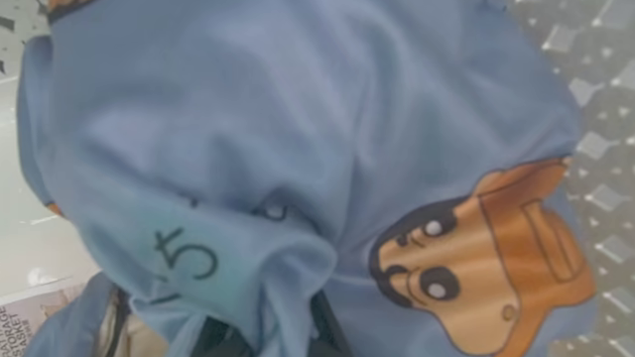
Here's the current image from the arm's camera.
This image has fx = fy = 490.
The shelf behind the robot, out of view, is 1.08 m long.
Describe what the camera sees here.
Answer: A bunched piece of blue fabric with an orange-brown cartoon animal face printed on it fills most of the view. Behind it on the right is a grey, shiny surface with a diamond pattern, and at the lower left there is a pale area with some printed text. Dark gripper parts show at the bottom edge.
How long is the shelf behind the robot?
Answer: 1.08 m
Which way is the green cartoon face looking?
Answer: The cartoon face is orange-brown, not green.
Is the point at x=50, y=230 less than 0.3 m from the camera?
Answer: Yes
If I'm looking through this camera, how far away is the point seen at x=21, y=323?
Answer: Roughly 0.130 m
Quick one: depth of the point at x=9, y=6?
Answer: Roughly 0.122 m
Quick one: depth of the point at x=9, y=162?
Answer: Roughly 0.126 m
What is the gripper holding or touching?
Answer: The blue printed fabric.
